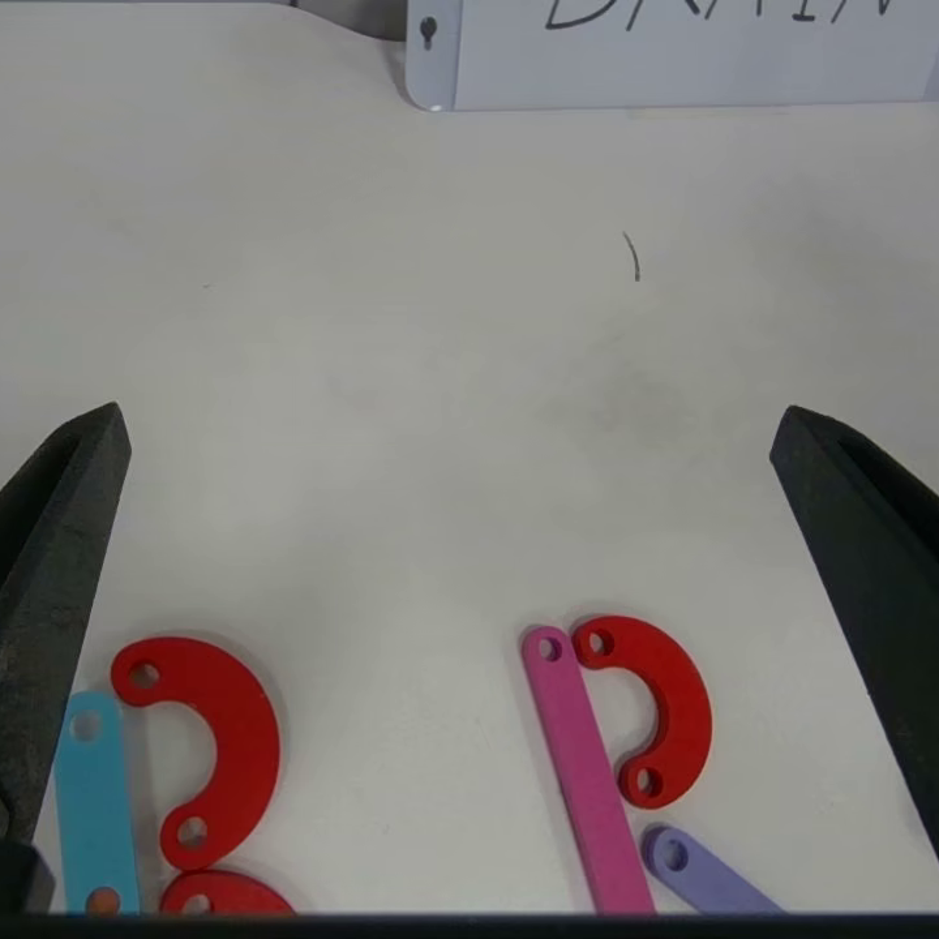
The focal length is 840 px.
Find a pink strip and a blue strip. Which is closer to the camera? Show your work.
Pink strip: at (618, 882), depth ~ 27.8 cm
Blue strip: at (90, 777), depth ~ 24.8 cm
Depths: 24.8 < 27.8
Closer: blue strip
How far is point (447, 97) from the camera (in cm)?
39.5
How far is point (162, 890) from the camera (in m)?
0.25
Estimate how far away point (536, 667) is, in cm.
30.0
